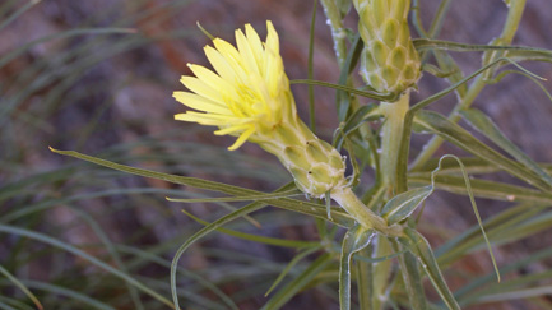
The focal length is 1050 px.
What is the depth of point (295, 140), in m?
0.204
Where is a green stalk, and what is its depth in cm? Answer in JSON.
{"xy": [508, 29], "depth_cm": 23.4}
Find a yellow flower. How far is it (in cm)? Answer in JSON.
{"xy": [260, 110], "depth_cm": 19.8}
